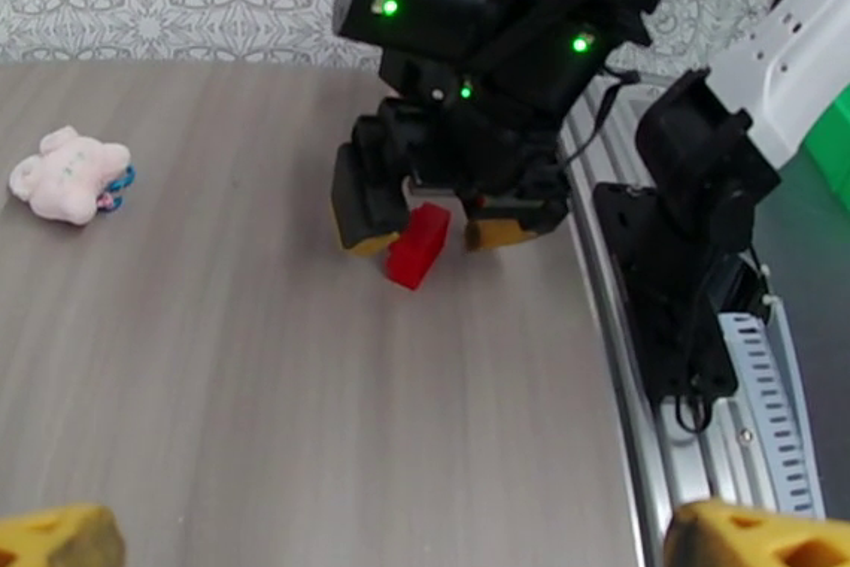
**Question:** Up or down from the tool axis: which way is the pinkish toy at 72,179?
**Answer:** down

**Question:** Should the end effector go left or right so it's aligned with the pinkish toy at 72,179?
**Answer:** left

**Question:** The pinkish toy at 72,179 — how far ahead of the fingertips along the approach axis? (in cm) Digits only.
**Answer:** 31.0

